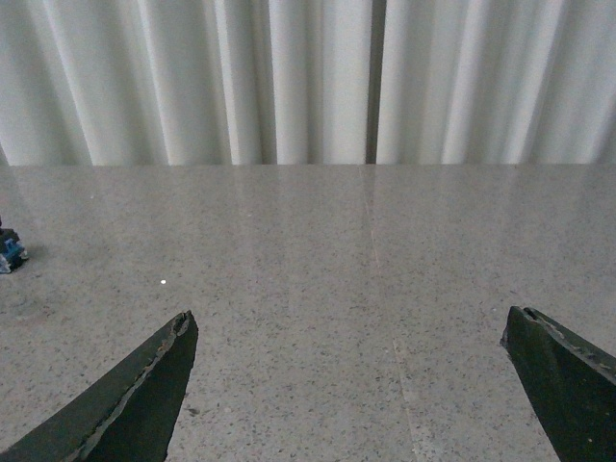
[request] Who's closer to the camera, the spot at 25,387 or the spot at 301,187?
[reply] the spot at 25,387
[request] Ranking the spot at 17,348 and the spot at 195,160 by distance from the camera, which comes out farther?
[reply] the spot at 195,160
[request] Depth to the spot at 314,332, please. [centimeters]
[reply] ~32.2 cm
